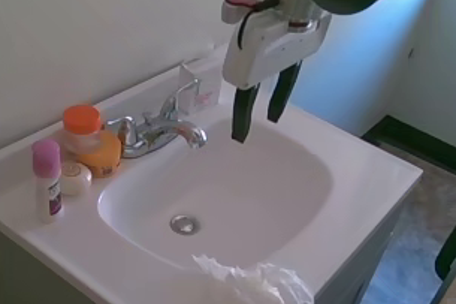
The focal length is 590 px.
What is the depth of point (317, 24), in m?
0.78
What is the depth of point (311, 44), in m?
0.79
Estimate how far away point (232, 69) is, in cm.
69.1
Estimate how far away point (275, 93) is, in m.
0.84
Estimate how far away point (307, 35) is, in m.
0.77
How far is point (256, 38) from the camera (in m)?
0.66
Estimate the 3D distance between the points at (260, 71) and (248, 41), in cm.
5.0
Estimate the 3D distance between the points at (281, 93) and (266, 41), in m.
0.15
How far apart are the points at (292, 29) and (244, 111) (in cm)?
11.7
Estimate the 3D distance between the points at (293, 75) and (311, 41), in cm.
5.2
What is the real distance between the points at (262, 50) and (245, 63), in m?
0.03
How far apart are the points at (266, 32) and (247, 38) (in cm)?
2.4
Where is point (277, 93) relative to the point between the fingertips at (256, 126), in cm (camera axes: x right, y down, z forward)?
3.0, -4.7, 0.4
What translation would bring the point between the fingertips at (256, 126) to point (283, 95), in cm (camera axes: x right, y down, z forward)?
3.8, -4.4, -0.1
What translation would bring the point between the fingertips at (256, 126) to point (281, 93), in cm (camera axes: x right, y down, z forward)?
3.6, -4.6, -0.1
